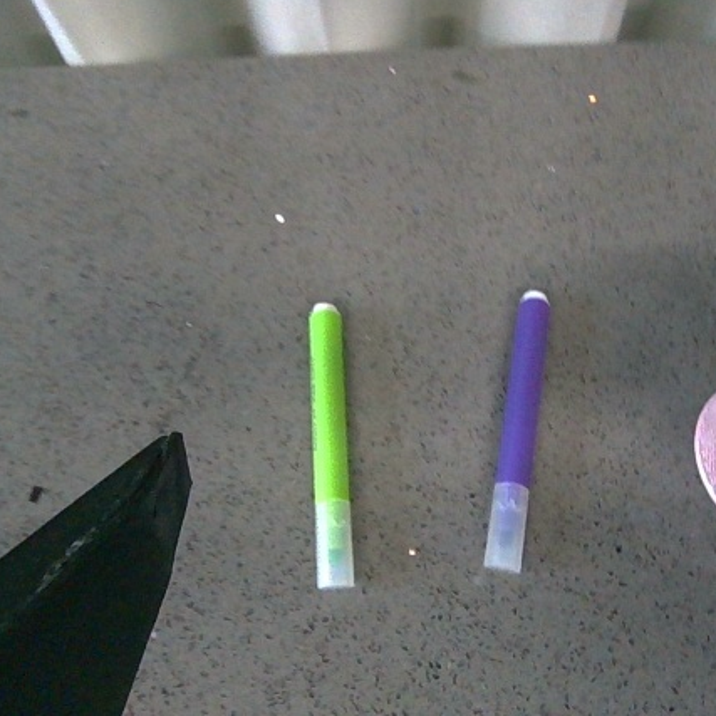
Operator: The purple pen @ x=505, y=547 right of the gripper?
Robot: yes
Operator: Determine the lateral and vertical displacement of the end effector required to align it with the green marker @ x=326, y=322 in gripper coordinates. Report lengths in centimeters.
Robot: 3.8 to the left / 9.4 down
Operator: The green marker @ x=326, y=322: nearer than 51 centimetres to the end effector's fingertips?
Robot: yes
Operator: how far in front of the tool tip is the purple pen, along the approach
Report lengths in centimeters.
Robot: 11.8
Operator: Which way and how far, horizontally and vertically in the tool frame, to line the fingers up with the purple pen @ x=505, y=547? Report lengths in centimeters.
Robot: 4.1 to the right / 15.2 down
